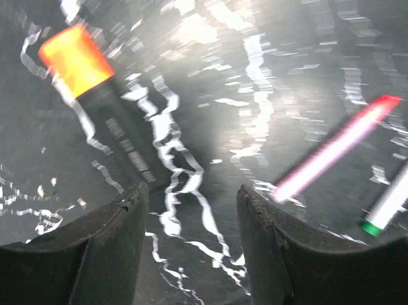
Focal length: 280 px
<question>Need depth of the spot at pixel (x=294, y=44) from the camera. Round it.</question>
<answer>approx. 18 centimeters</answer>
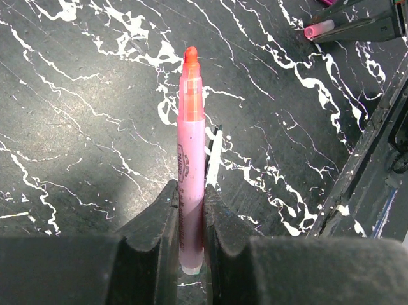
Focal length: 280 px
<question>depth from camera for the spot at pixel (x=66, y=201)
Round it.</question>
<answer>approx. 20 centimeters</answer>
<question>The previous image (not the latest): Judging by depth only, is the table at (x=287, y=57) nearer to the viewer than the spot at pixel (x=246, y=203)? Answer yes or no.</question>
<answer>no</answer>
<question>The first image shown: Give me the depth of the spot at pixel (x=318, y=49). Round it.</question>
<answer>approx. 18 centimeters</answer>
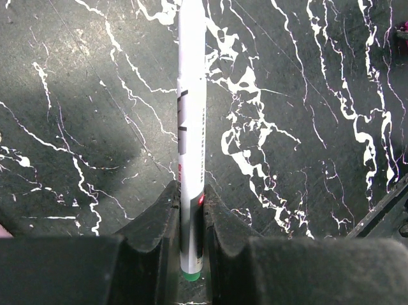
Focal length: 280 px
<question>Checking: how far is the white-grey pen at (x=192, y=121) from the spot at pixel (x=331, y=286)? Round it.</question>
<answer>approx. 7 centimeters</answer>
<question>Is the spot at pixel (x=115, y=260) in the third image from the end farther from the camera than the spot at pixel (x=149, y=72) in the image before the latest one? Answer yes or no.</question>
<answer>no</answer>
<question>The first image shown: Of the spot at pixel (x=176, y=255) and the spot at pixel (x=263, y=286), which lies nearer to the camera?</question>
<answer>the spot at pixel (x=263, y=286)</answer>
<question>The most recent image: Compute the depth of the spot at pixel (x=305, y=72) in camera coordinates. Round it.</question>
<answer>approx. 26 centimeters</answer>
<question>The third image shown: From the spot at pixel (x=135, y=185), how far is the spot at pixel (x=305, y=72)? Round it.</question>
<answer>approx. 18 centimeters</answer>
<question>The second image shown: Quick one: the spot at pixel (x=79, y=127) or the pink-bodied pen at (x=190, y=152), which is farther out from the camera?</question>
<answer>the spot at pixel (x=79, y=127)</answer>
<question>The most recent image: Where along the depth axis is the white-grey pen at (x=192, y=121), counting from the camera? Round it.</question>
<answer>approx. 9 centimeters</answer>
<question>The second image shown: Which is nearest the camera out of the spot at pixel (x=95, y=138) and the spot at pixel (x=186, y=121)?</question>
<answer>the spot at pixel (x=186, y=121)</answer>
